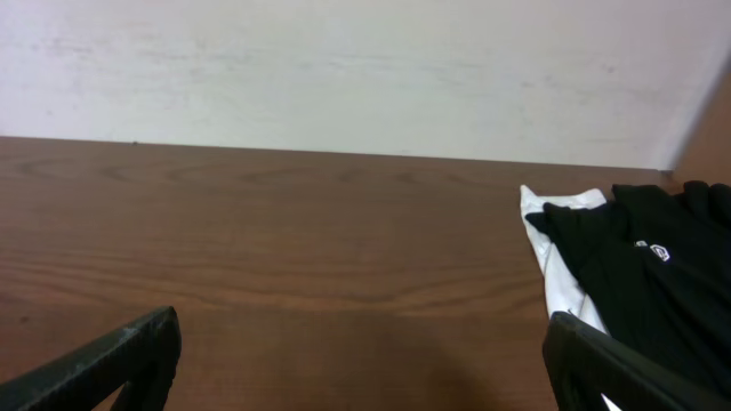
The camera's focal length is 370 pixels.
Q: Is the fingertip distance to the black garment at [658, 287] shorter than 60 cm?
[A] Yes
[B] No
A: A
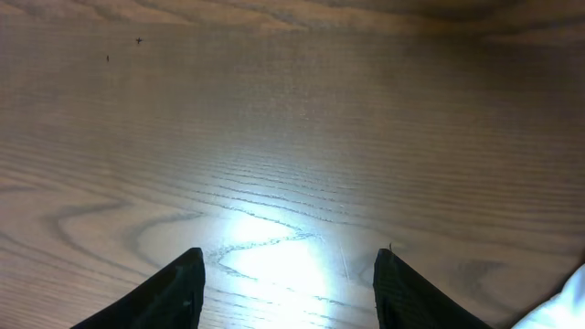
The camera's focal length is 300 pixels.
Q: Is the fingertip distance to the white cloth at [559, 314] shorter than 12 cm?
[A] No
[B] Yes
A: A
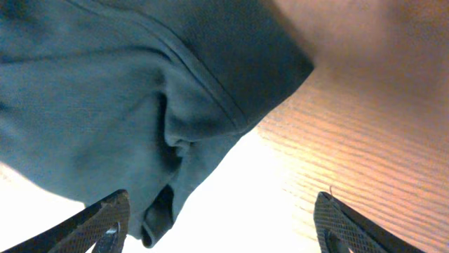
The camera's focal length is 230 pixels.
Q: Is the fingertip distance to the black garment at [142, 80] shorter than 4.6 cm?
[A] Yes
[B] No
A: B
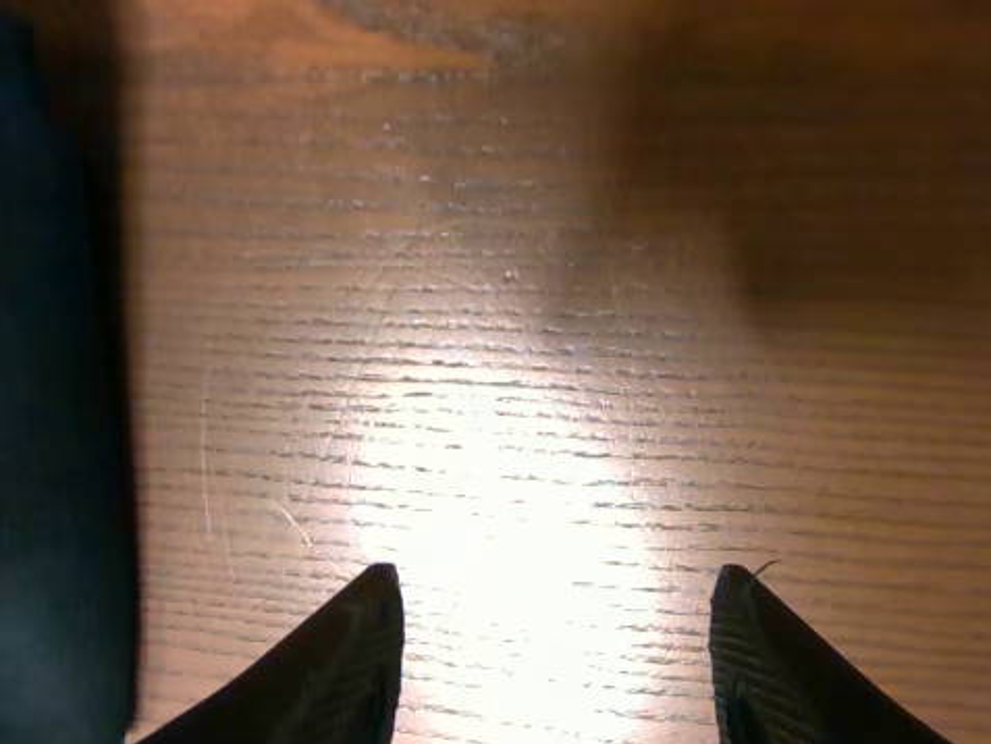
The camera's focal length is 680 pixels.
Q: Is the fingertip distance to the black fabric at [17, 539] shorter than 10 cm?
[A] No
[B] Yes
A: A
